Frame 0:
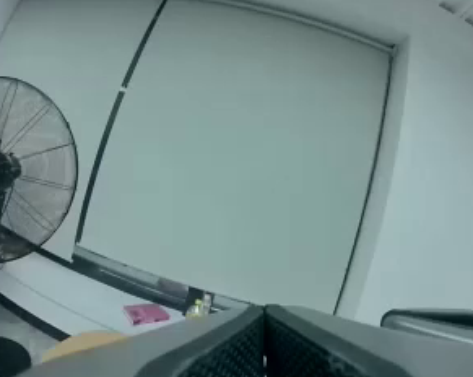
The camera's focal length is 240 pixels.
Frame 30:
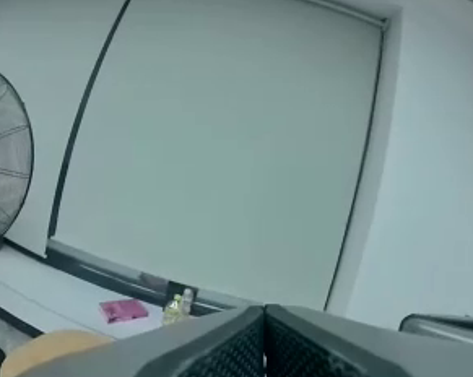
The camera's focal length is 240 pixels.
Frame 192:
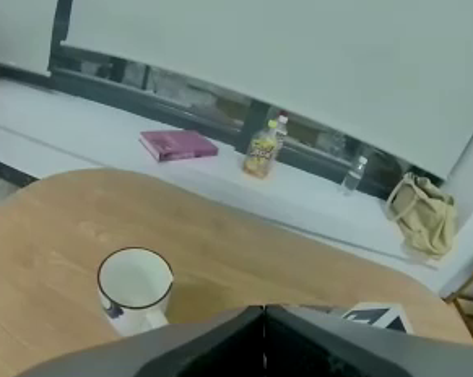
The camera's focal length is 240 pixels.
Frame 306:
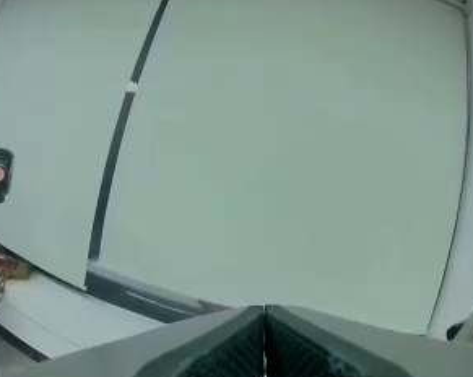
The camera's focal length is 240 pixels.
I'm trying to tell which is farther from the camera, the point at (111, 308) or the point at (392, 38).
the point at (111, 308)

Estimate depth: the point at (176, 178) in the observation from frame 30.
1.36 m

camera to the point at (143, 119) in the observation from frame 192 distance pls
1.02 m

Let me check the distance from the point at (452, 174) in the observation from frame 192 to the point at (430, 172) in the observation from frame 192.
0.11 m

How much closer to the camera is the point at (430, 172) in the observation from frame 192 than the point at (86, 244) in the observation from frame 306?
0.23 m

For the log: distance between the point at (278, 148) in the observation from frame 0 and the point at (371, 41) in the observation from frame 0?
1.08 m

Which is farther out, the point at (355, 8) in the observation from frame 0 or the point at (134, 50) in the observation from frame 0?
the point at (134, 50) in the observation from frame 0

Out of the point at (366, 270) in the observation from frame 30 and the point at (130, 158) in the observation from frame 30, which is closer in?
the point at (366, 270) in the observation from frame 30

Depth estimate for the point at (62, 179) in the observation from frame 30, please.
1.39 m

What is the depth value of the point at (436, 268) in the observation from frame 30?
1.09 m

